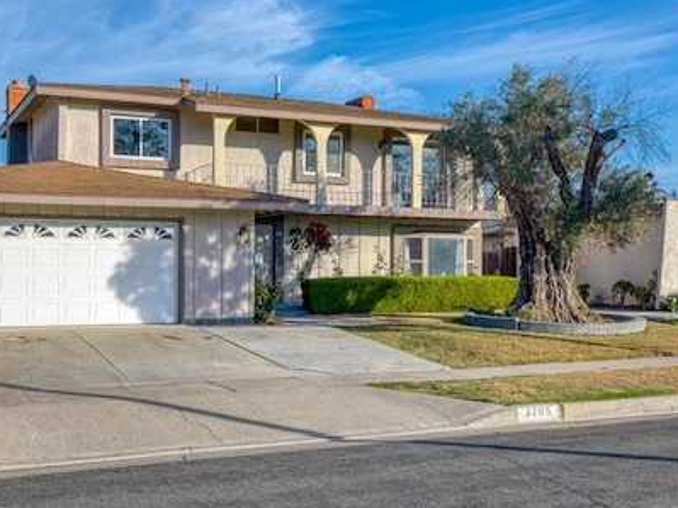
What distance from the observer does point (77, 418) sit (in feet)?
32.0

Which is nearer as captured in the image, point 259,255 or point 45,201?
point 45,201

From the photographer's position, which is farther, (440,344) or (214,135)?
(214,135)

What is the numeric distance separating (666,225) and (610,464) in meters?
19.5

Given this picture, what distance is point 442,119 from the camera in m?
25.9

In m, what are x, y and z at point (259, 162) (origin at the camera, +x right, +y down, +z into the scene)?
(-2.25, -2.58, 24.73)

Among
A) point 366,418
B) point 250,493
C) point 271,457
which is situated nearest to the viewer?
point 250,493

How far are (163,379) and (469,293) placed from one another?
44.8 ft

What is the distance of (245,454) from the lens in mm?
8528

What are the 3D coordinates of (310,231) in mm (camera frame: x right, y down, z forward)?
(-806, -616, 24452)

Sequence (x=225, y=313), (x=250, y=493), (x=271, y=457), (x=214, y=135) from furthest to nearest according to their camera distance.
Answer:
(x=214, y=135)
(x=225, y=313)
(x=271, y=457)
(x=250, y=493)

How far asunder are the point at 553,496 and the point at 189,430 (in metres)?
4.17

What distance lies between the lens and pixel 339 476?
24.5 ft

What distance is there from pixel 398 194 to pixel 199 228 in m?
8.56

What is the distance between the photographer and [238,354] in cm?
1489

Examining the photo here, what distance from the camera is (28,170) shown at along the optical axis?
63.1 ft

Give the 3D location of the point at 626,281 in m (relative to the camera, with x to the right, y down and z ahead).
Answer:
(9.20, 0.87, 27.97)

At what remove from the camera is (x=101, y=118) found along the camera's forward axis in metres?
22.9

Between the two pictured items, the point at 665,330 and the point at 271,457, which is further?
the point at 665,330

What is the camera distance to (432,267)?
2626 cm

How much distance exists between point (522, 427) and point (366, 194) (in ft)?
53.1

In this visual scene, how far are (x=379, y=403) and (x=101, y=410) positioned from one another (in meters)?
3.40

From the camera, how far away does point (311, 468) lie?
7.84m
